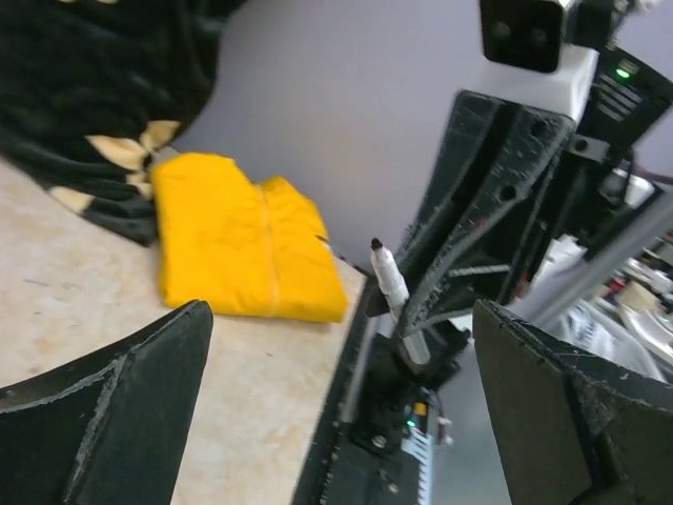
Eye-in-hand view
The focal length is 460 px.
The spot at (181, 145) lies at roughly 83.7cm from the camera.
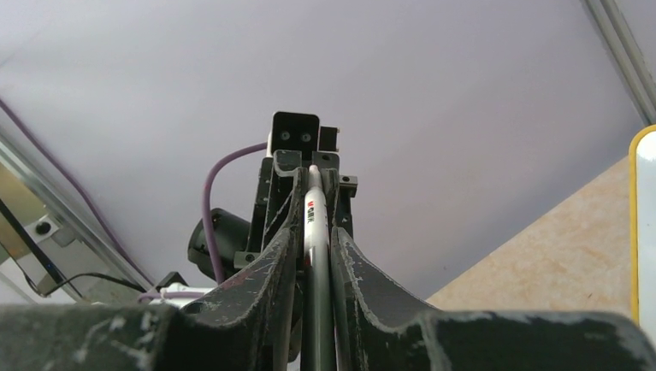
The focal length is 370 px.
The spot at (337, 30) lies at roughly 66.5cm from the camera.
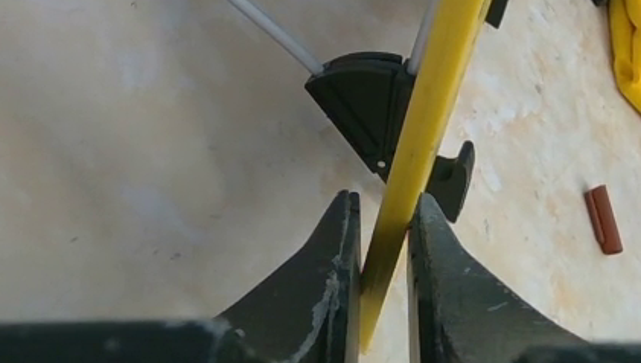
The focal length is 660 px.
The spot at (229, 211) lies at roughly 20.7cm from the camera.
